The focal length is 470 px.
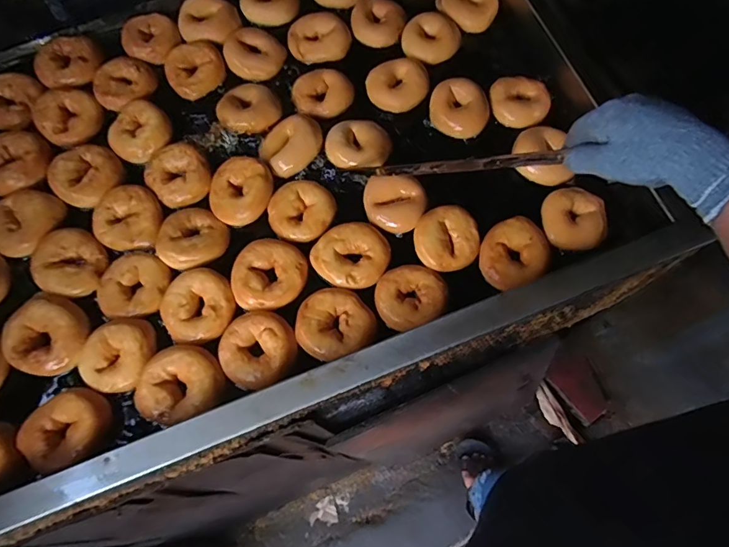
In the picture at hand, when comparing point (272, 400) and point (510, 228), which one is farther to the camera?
point (510, 228)

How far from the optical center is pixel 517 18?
31.60 inches

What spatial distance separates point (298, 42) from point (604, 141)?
0.622 metres

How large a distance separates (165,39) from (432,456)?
1121 millimetres

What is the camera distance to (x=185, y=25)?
2.852 ft

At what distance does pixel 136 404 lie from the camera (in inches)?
25.72

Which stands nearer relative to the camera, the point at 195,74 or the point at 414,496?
the point at 195,74

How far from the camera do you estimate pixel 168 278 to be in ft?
2.348

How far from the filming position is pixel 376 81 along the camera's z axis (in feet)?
2.616

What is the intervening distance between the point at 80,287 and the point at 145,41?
1.483ft

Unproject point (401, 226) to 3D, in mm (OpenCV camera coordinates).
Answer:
(58, -70, 709)

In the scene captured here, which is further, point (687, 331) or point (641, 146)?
point (687, 331)

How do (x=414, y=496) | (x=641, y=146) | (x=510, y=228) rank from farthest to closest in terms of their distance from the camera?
1. (x=414, y=496)
2. (x=510, y=228)
3. (x=641, y=146)

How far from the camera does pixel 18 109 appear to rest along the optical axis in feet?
2.717

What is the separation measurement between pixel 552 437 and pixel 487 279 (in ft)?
2.463

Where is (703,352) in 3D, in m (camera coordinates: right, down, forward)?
(0.595, 0.140, 0.768)

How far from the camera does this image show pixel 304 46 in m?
0.845

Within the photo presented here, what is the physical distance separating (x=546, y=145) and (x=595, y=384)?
74.4 cm

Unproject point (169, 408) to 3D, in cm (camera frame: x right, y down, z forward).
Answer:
(-24.8, 17.5, 63.2)

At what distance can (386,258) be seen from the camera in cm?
69.0

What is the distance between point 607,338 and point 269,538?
99.0 cm

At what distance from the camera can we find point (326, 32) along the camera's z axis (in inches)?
33.02

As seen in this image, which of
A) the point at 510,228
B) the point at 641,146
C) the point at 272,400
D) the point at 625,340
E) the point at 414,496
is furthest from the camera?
the point at 414,496
